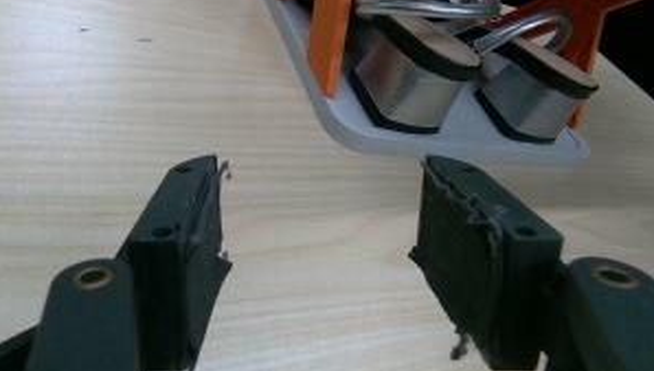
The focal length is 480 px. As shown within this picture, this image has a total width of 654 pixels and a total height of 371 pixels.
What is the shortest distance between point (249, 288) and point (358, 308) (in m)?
0.048

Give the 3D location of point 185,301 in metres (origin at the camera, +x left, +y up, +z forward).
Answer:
(0.022, -0.018, 0.071)

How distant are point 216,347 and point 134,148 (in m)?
0.096

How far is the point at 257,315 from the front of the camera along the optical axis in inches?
7.01

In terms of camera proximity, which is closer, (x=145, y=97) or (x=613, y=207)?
(x=145, y=97)

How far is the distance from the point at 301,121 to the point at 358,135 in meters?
0.034

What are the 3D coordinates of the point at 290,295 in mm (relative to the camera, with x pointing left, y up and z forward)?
(15, -43, 191)

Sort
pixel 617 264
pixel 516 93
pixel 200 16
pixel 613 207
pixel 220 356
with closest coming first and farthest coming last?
pixel 617 264
pixel 220 356
pixel 200 16
pixel 516 93
pixel 613 207

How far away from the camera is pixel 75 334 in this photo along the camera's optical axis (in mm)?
55

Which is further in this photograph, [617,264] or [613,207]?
[613,207]

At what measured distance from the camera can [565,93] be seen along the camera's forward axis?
1.070ft

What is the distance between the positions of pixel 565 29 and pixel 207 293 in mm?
355

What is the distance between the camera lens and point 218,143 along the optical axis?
0.756 ft

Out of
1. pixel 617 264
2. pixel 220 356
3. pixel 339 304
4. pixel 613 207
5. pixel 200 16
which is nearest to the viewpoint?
pixel 617 264

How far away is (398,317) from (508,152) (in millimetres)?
176

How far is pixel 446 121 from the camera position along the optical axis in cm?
32.6

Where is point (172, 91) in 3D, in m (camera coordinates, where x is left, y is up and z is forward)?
(0.081, 0.050, 0.241)

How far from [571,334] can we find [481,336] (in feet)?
0.054

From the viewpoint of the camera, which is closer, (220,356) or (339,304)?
(220,356)

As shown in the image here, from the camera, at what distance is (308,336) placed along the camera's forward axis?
0.182m

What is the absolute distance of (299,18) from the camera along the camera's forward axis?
33.1cm

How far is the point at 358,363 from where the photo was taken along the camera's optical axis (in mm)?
185

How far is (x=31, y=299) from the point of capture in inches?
5.70
